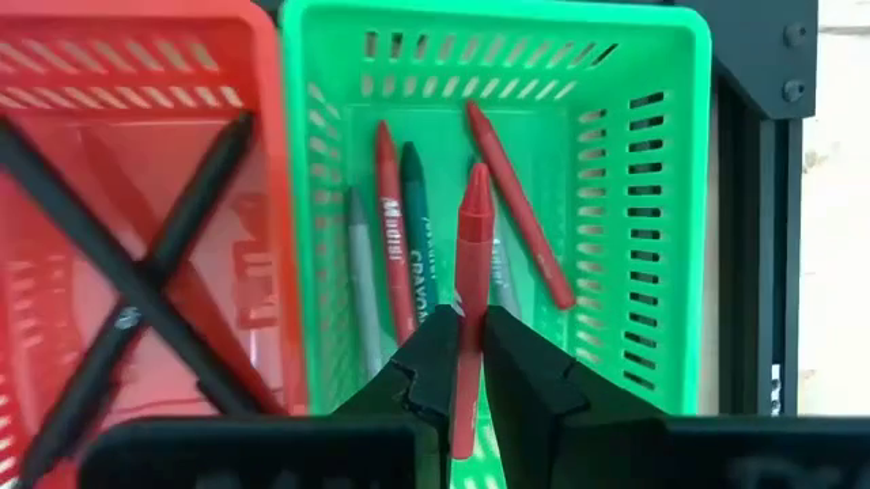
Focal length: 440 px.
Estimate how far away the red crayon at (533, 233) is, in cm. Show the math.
Real size ≈ 8.7 cm
Endpoints: (469, 102), (569, 308)
Size in pixels = √((569 - 469)² + (308 - 102)²) = 229 px
Distance = focal length × real size / size in pixels = 440 × 8.7 / 229 = 16.7 cm
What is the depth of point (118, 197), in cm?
14.5
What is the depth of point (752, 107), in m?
0.167
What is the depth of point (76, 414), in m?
0.144
